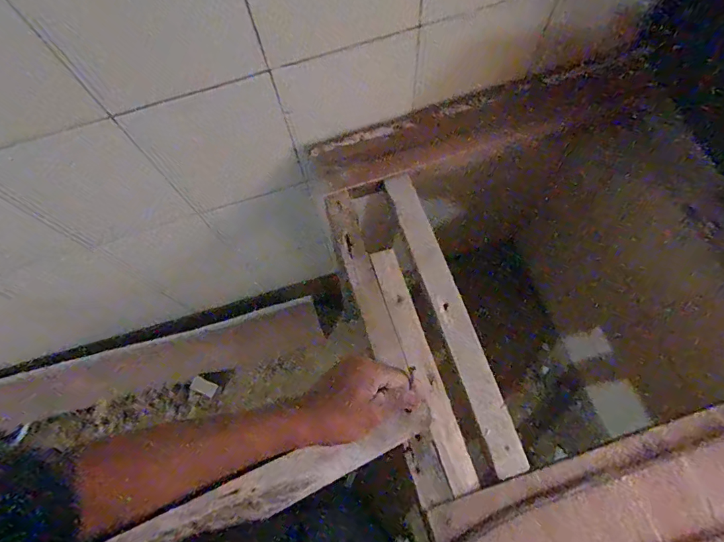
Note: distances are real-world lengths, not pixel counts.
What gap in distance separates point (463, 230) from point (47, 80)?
52.5cm

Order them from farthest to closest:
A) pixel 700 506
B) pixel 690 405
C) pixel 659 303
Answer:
pixel 659 303
pixel 690 405
pixel 700 506

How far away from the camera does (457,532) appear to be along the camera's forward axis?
45.9 cm

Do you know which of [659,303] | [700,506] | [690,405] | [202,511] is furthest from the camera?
[659,303]

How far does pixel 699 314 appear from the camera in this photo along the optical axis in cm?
56.1

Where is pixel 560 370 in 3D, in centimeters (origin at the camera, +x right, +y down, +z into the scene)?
(25.2, 12.7, 52.3)

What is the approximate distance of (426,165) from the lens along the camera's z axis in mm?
663

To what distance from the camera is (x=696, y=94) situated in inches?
22.47

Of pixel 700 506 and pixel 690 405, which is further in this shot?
pixel 690 405

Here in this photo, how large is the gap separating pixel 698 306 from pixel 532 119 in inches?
14.19

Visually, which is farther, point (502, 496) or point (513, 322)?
point (513, 322)

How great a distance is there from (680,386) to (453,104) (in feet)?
1.63

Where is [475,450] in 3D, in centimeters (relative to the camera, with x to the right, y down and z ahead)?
(13.6, 21.5, 49.3)

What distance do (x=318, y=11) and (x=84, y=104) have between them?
10.83 inches

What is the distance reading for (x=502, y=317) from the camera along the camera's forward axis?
56.4cm

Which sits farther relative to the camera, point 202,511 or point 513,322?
point 513,322

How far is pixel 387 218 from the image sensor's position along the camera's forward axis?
621 mm

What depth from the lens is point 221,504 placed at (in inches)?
13.72

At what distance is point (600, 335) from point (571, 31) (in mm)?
435

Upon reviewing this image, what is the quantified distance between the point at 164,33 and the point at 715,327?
2.524 ft

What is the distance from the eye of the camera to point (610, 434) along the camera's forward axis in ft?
1.58

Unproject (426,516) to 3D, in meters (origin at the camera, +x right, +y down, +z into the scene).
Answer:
(0.074, 0.279, 0.469)

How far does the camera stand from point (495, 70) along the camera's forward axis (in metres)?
0.63
